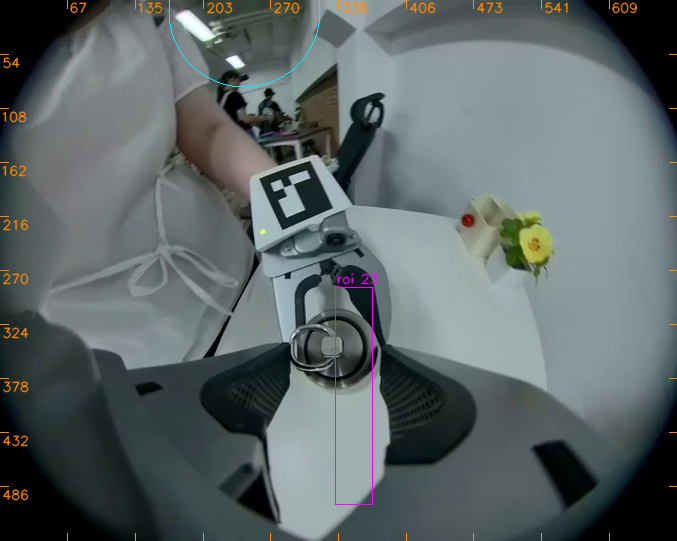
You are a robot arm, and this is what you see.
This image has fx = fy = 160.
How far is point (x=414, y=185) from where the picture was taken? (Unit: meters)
0.779
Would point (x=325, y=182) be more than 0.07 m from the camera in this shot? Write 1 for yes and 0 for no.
1
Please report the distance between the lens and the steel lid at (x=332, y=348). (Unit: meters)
0.088
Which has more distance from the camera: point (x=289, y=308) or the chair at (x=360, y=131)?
chair at (x=360, y=131)
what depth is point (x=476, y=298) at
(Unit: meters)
0.247
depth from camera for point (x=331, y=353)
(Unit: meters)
0.087
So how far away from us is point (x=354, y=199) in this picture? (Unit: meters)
1.176
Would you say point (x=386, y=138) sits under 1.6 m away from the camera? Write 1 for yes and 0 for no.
1
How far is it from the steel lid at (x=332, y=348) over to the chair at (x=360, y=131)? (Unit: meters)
0.851
